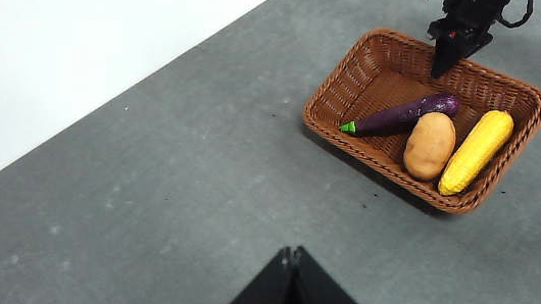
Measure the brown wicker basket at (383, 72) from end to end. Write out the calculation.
Real size ≈ 28.5 cm
Opposite edges: (343, 58), (510, 163)
Size in the image = sqrt((510 - 343)^2 + (163 - 58)^2) = 197 px
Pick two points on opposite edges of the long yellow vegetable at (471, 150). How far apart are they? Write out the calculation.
Real size ≈ 3.7 cm
Opposite edges: (462, 143), (486, 162)
Size in the image = sqrt((486 - 462)^2 + (162 - 143)^2) = 31 px
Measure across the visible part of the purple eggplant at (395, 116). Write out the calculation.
Real size ≈ 16.6 cm
Opposite edges: (341, 130), (458, 101)
Size in the image = sqrt((458 - 341)^2 + (130 - 101)^2) = 121 px
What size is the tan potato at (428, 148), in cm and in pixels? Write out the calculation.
Real size ≈ 9.4 cm
Opposite edges: (413, 176), (447, 115)
Size in the image = sqrt((447 - 413)^2 + (176 - 115)^2) = 70 px
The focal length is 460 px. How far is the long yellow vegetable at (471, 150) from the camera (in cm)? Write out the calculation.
Distance = focal length * real size / size in the image = 460 * 3.7 / 31 = 54.9 cm
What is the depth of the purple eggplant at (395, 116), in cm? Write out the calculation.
Distance = focal length * real size / size in the image = 460 * 16.6 / 121 = 63.1 cm
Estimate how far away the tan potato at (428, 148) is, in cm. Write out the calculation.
Distance = focal length * real size / size in the image = 460 * 9.4 / 70 = 61.8 cm
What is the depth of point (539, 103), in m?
0.584
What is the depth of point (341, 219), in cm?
62.1
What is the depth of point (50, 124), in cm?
81.3
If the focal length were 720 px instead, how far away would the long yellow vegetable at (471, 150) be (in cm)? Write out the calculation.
Distance = focal length * real size / size in the image = 720 * 3.7 / 31 = 85.9 cm
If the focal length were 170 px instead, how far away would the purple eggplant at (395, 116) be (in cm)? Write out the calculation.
Distance = focal length * real size / size in the image = 170 * 16.6 / 121 = 23.3 cm
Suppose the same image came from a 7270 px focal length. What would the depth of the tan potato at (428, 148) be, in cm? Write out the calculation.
Distance = focal length * real size / size in the image = 7270 * 9.4 / 70 = 976.3 cm
